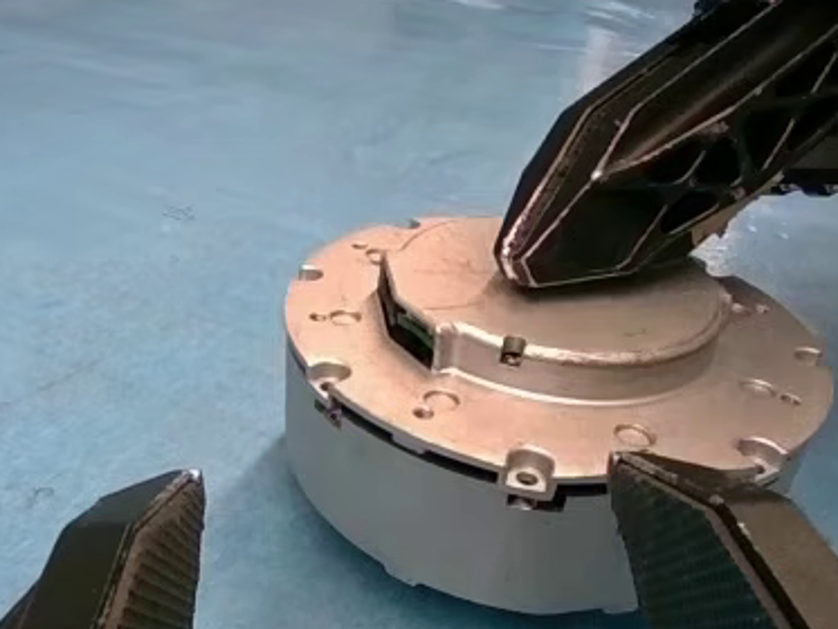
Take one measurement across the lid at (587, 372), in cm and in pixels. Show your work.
True size: about 8.7 cm
Edge pixels: (287, 307), (821, 423)
Size in pixels = sqrt((821 - 287)^2 + (423 - 307)^2) = 546 px
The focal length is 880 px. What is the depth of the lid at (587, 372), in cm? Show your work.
Depth = focal length * true size / size in pixels = 880 * 8.7 / 546 = 14.0 cm
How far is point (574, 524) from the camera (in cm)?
12.6
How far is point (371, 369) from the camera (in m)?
0.140
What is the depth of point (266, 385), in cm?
20.4
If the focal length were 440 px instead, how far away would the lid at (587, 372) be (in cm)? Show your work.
Depth = focal length * true size / size in pixels = 440 * 8.7 / 546 = 7.0 cm
